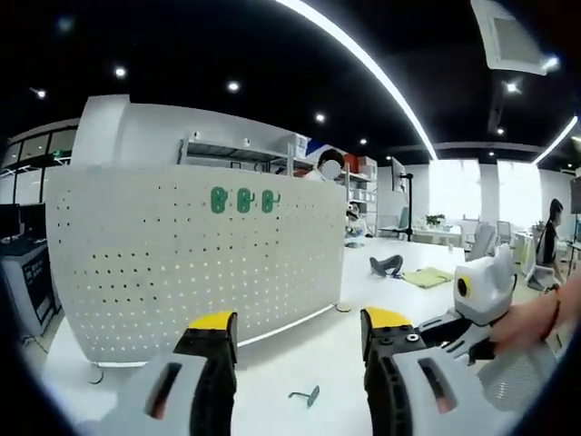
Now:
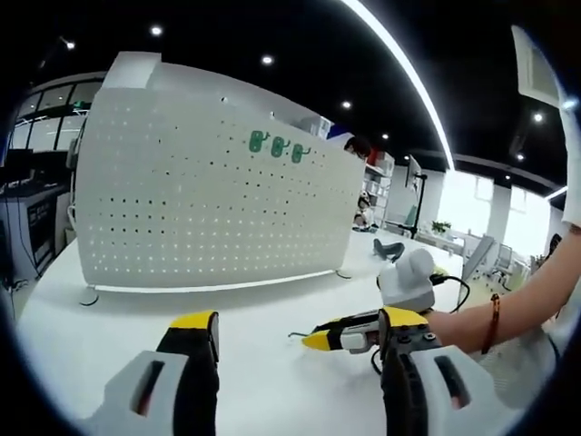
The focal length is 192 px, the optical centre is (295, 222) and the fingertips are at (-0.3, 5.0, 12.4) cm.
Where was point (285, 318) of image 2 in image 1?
[291, 372]
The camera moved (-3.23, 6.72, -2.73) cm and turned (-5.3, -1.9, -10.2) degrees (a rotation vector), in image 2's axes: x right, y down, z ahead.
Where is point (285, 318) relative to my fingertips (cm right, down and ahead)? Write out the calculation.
Same point in image 1: (291, 372)
Lens distortion: too large to triangulate
Depth ≈ 33.4 cm
Right of the camera ≈ -1.9 cm
Down from the camera ≈ 18.3 cm
From the fingertips = (right, down, depth) - fingertips = (-1.9, 18.3, 33.4) - (-0.3, 5.0, 12.4) = (-1.6, 13.3, 21.0) cm
Between the fingers? no
